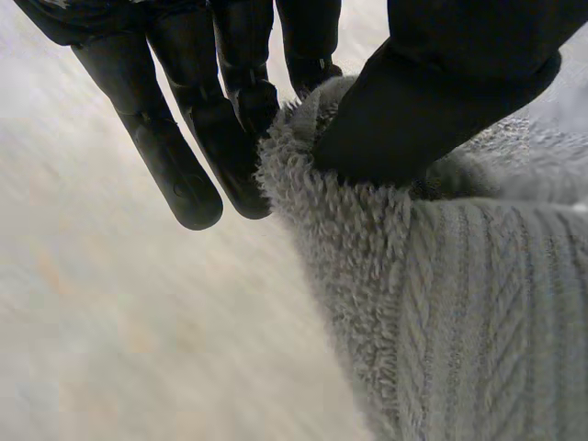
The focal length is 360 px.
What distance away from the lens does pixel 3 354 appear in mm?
453

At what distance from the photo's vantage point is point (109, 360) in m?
0.461

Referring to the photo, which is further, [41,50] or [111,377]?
[41,50]

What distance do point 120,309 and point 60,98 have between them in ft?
1.205

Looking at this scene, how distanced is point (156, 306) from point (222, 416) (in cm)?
16.7

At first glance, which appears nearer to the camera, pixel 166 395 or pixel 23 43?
pixel 166 395

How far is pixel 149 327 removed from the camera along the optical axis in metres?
0.479

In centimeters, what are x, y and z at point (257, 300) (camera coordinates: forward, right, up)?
(50.4, -5.2, -10.8)

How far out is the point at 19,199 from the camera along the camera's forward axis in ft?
1.714

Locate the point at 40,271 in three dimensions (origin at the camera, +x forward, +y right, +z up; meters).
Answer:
(0.491, -0.349, -0.066)

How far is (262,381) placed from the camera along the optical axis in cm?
46.9

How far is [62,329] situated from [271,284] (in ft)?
0.921

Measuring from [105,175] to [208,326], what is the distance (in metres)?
0.279

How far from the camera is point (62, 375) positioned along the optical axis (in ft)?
1.479

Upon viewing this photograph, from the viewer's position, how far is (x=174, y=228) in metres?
0.528

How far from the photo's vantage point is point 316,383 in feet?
1.557
